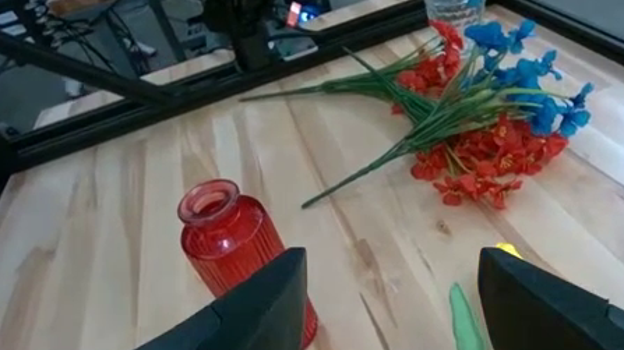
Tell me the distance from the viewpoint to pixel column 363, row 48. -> About 25.9 inches.
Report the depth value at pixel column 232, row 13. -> About 23.2 inches.
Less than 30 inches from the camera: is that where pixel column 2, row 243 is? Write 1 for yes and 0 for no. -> 1
